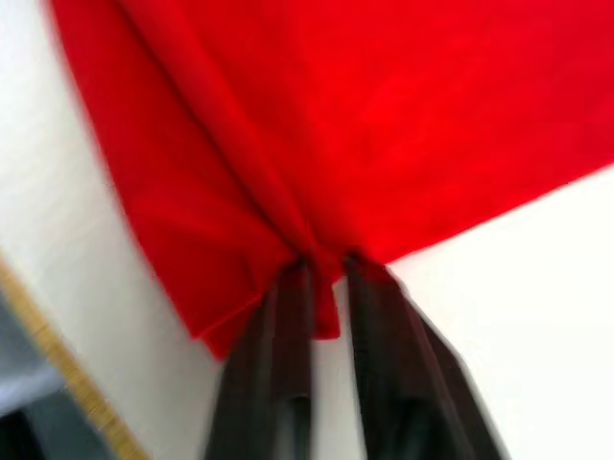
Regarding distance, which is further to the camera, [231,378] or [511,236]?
[511,236]

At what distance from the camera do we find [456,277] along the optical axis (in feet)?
0.398

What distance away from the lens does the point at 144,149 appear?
0.103m

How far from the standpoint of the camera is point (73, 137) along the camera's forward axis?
110 mm

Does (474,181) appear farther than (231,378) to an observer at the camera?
Yes

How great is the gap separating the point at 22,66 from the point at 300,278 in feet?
0.380

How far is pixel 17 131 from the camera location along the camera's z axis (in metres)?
0.115

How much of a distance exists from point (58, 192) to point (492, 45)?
143mm

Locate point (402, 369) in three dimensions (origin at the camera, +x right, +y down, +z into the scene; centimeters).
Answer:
(1.6, 2.4, 6.2)

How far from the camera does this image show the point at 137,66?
0.357 feet

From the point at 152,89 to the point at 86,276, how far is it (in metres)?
0.056

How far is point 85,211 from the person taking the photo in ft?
0.346

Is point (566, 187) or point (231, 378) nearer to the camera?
point (231, 378)

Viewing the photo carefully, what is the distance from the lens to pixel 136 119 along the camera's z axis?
0.105 meters

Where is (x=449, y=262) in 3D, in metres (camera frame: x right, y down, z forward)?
(0.046, 0.011, 0.123)

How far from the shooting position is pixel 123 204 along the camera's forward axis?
0.100m

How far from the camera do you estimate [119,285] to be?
101mm

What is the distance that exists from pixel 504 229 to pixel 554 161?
27 mm

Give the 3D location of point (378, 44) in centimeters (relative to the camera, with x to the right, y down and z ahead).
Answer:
(2.2, -5.7, 11.6)

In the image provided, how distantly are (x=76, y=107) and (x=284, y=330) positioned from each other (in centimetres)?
9.4

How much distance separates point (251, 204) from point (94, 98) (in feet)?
0.185
